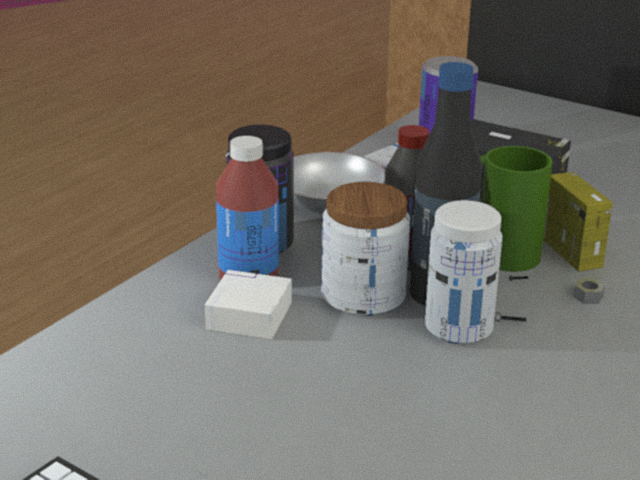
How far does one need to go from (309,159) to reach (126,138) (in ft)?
7.044

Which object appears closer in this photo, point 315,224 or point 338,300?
point 338,300

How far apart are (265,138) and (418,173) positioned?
17.4cm

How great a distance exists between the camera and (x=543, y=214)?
1133mm

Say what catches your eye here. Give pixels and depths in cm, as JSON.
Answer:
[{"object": "jar", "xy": [365, 248], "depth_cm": 102.9}]

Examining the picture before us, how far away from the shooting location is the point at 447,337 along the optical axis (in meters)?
1.021

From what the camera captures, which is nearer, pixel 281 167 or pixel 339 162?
pixel 281 167

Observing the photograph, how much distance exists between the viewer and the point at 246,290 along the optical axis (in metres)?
1.053

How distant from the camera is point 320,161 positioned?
4.334 feet

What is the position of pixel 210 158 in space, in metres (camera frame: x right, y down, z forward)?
(-0.314, -0.234, 3.256)

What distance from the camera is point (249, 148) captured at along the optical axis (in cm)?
105.4

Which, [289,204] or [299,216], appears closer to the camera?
[289,204]

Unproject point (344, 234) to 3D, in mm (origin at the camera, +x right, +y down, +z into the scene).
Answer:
(22, -5, 1029)

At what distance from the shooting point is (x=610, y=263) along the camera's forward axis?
3.827ft

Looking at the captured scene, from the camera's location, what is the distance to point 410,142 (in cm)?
109.5

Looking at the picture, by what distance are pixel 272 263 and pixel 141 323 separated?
0.142m

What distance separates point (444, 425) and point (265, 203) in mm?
282

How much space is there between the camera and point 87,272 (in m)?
2.663
